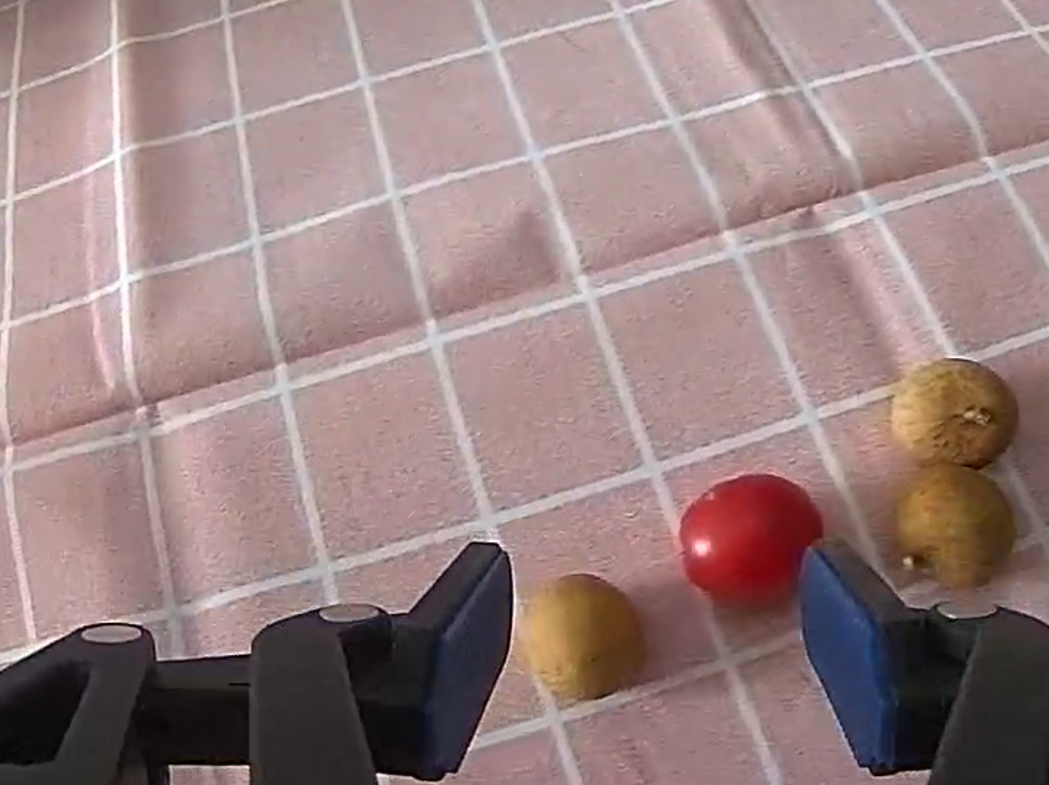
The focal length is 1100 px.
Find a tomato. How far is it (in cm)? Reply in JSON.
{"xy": [748, 537], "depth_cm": 21.5}
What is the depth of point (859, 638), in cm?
11.1
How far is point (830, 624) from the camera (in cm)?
12.5
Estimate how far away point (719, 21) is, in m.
0.312
